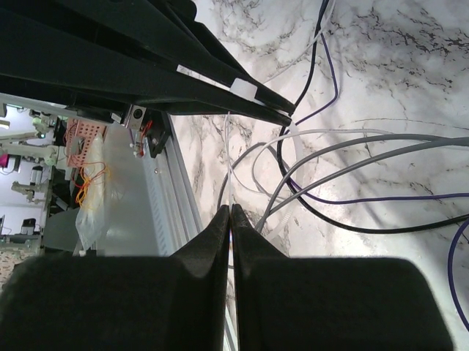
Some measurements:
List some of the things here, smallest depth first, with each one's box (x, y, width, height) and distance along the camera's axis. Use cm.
1. purple cable: [447, 220, 22, 111]; 13.9 cm
2. clear plastic bag: [75, 135, 34, 115]; 71.1 cm
3. orange wire: [75, 162, 33, 45]; 83.8 cm

